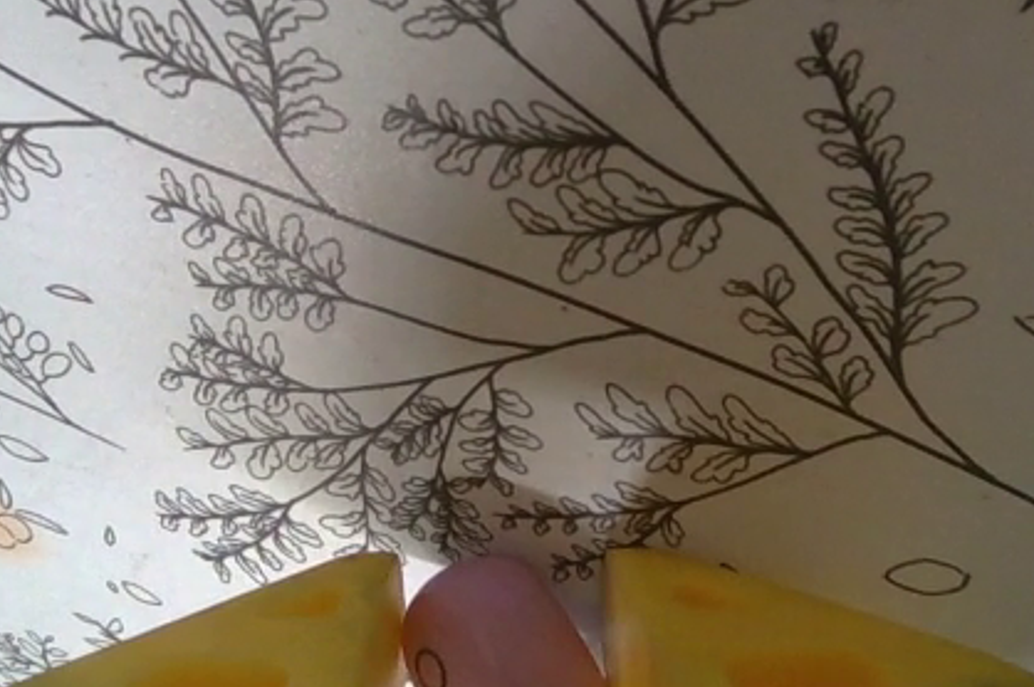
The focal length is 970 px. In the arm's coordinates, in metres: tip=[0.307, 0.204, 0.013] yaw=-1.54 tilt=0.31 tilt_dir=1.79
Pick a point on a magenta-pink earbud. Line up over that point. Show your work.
Magenta-pink earbud: at (508, 685)
Spot straight below the gripper: (506, 594)
Error right in the picture ≈ 0.003 m
Error up in the picture ≈ -0.001 m
Picture right, in the arm's axes = (cos(yaw), sin(yaw)) = (cos(-1.54), sin(-1.54)) = (0.031, -1.000)
Picture up, in the arm's axes = (-sin(yaw), cos(yaw)) = (1.000, 0.031)
Move = error right × picture right + error up × picture up = 0.003 × (0.031, -1.000) + (-0.001) × (1.000, 0.031) = (-0.001, -0.003) m
New position = tip + move = (0.307, 0.204) + (-0.001, -0.003) = (0.306, 0.201) m
Length of the move = √((-0.001)² + (-0.003)²) = 0.003 m
Lined up to begin with (within 0.02 m)? 0.003 < 0.02, so yes
